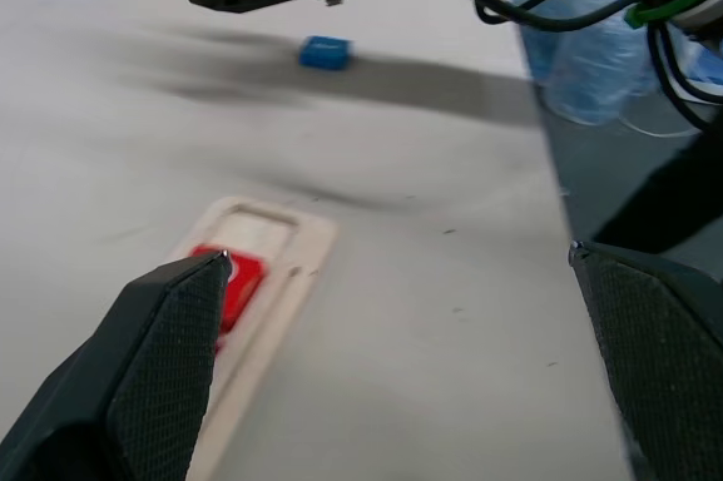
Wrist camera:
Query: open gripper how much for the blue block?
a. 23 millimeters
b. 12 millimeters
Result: a
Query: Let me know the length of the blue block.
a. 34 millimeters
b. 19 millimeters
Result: a
